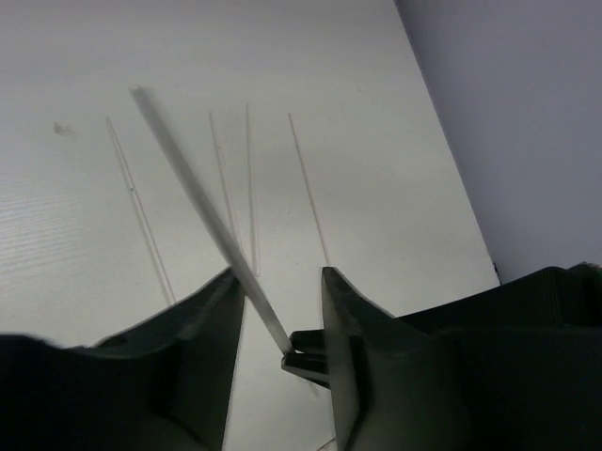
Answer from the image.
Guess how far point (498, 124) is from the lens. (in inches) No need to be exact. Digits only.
26
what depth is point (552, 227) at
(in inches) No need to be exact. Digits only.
25
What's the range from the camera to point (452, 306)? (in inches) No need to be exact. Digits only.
6
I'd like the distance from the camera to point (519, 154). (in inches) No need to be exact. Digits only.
25
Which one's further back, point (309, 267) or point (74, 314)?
point (309, 267)
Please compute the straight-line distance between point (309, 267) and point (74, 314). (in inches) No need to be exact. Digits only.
11
